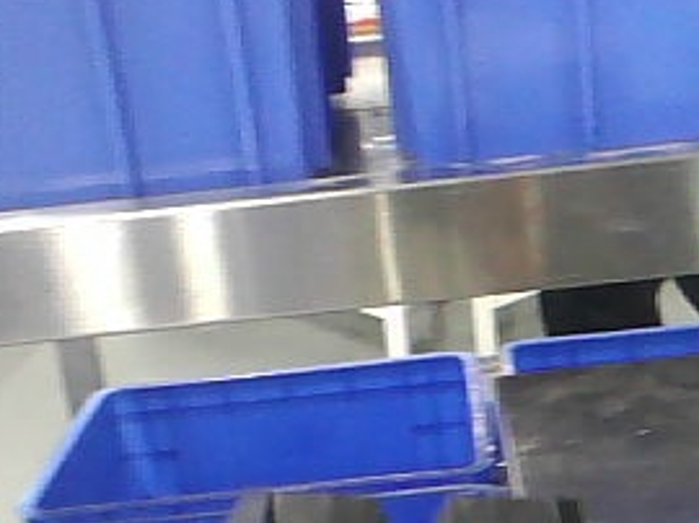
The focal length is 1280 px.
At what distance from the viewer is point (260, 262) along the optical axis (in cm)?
60.5

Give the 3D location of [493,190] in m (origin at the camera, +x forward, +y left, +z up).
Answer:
(0.594, -0.067, 0.033)

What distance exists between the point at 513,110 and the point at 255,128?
0.130m

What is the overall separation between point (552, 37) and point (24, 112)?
26.4 centimetres

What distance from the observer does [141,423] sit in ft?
4.671

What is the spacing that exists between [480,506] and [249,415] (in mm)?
1345

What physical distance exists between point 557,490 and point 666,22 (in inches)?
10.16

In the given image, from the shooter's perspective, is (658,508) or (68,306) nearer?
(658,508)

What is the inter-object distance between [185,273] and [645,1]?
0.854 feet

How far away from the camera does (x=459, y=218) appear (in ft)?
1.961

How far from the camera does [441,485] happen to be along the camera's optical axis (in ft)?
3.698

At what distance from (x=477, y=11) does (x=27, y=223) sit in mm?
241

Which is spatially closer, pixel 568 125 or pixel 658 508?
pixel 658 508

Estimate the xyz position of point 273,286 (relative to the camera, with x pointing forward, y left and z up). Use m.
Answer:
(0.609, 0.036, -0.012)

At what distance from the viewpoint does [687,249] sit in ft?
1.958

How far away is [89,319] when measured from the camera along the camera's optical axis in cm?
61.3

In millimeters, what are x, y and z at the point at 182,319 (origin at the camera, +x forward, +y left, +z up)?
(615, 80, -28)

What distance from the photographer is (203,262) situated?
60.5 centimetres

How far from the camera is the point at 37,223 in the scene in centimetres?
60.3

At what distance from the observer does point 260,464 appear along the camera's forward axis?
1.457m

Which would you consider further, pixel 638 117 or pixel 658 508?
pixel 638 117
